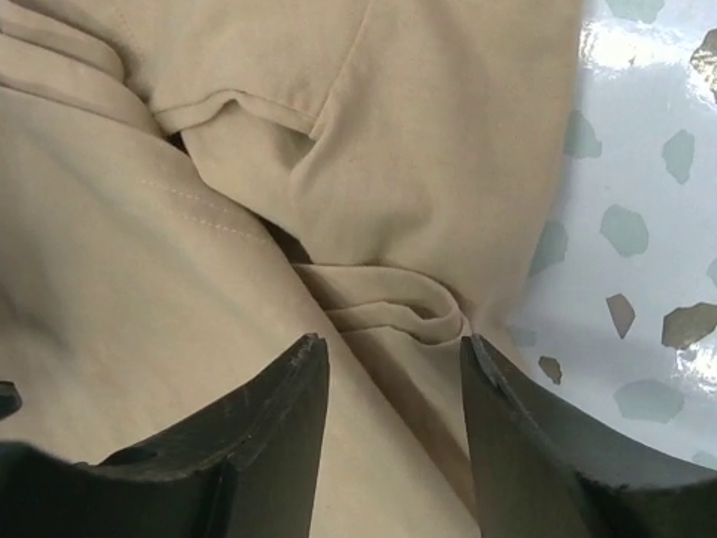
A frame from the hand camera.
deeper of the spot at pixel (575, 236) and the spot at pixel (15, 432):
The spot at pixel (15, 432)
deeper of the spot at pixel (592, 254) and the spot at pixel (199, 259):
The spot at pixel (199, 259)
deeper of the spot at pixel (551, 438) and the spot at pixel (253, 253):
The spot at pixel (253, 253)
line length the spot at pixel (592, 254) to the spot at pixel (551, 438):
10.4 centimetres
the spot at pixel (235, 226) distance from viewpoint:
19.3 centimetres
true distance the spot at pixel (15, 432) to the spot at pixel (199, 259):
13.8 centimetres
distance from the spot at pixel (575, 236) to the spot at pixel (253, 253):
10.1 centimetres
